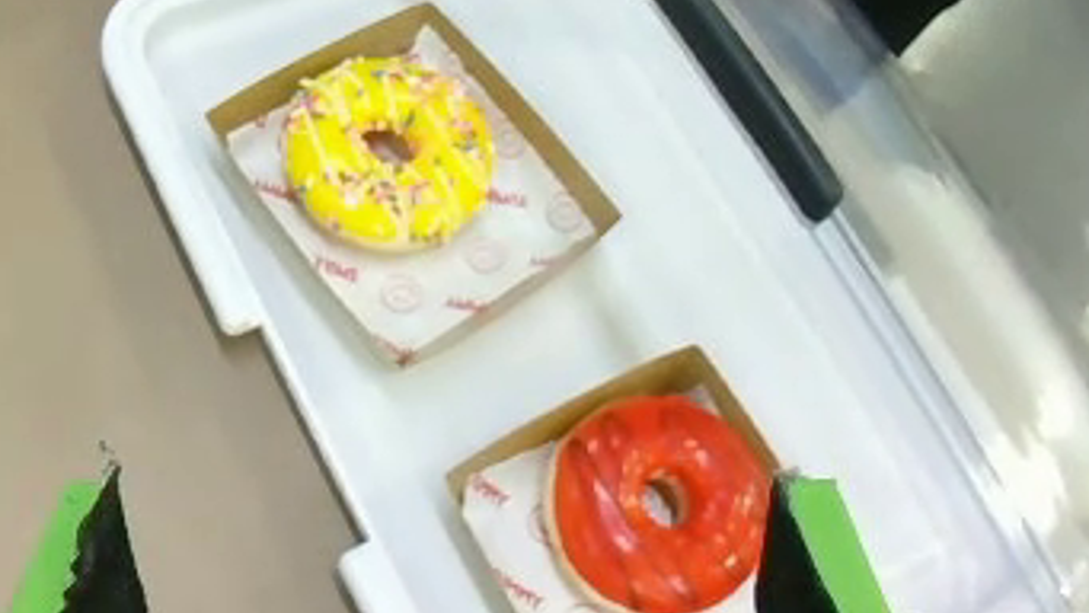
**Question:** If a laser dot intended for the red-glazed donut near (659, 445) fell on the yellow donut near (381, 142), would the dot be off to the right or left of where it should be?
**Answer:** Left.

**Question:** Where, right or left, would the yellow donut near (381, 142) be in a top-bottom flipped copy of the picture?
**Answer:** Left.

